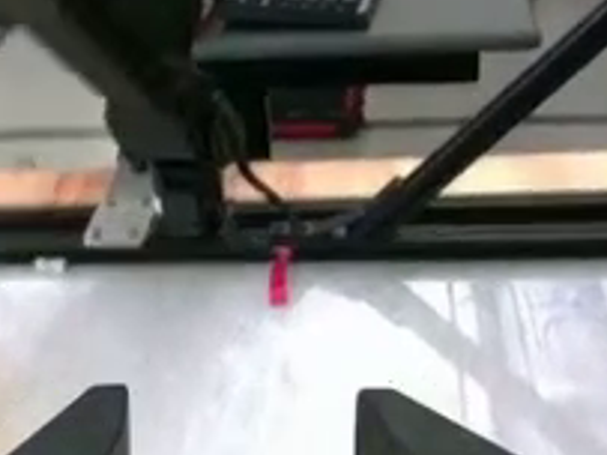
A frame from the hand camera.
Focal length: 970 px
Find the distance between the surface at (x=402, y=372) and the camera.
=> 25.0 in
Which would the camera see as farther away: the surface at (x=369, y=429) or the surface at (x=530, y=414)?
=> The surface at (x=530, y=414)
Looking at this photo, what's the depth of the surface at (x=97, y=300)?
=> 28.4 in
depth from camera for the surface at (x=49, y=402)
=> 24.3 in
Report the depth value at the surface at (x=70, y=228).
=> 31.5 in
